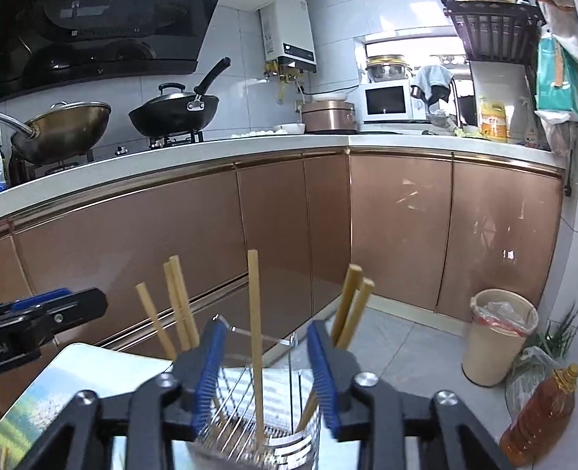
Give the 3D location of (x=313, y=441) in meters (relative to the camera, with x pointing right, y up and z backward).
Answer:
(0.025, -0.175, -0.191)

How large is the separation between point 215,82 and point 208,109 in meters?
0.55

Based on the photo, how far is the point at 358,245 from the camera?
48.95 inches

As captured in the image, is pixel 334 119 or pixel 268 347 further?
pixel 334 119

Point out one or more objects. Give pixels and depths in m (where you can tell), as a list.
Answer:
- single chopstick (256, 310): 0.245 m
- landscape-printed counter (88, 383): 0.333 m
- chopsticks (179, 305): 0.237 m
- wire holder (251, 437)

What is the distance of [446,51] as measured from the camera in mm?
1214

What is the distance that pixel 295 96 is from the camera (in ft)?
5.37

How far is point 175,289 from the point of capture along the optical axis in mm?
239

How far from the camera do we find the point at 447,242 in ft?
3.12

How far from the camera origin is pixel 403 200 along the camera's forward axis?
3.389 ft

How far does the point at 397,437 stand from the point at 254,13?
6.085 ft

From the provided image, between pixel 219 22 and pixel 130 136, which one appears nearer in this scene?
pixel 130 136

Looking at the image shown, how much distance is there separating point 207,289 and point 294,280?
369 mm

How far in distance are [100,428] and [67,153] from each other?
79.4cm

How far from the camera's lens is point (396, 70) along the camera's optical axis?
134.9 centimetres

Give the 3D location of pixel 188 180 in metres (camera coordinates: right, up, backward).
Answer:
(-0.233, 0.131, -0.614)

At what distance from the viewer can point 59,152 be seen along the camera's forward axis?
0.53 metres

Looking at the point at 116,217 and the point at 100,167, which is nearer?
the point at 100,167
